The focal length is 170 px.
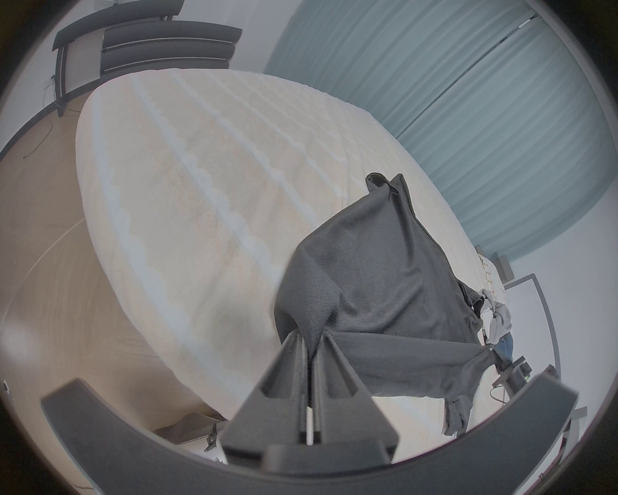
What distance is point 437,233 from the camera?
1.349 feet

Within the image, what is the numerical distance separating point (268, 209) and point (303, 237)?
0.136 ft

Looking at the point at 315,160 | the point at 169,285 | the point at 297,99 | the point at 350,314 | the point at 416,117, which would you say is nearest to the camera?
the point at 169,285

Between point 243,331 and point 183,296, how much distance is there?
4.6 centimetres

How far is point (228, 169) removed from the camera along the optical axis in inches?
5.74

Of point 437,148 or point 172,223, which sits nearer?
point 172,223

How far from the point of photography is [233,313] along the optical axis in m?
0.102

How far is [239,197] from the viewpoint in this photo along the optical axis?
0.140m

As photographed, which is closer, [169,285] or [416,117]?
[169,285]

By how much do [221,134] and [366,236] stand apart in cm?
21.6

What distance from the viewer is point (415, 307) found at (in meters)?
0.193

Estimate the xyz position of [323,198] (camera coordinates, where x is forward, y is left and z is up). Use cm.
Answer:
(20.0, -1.9, 6.0)

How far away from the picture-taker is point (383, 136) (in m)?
0.680

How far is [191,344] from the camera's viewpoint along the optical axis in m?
0.082

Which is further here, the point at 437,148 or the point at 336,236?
the point at 437,148

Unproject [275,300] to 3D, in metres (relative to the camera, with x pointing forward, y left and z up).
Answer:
(0.120, 0.025, -0.040)

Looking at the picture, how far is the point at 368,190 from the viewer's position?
26.8 centimetres

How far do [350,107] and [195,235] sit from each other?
98.3cm

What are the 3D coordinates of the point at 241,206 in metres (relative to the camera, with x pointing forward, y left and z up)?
(0.138, 0.059, 0.036)

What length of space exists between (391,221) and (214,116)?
0.308m

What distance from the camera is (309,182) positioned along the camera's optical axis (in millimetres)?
200

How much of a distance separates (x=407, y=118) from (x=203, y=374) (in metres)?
1.711

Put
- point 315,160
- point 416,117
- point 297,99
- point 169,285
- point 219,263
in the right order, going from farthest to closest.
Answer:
point 416,117 > point 297,99 > point 315,160 > point 219,263 > point 169,285
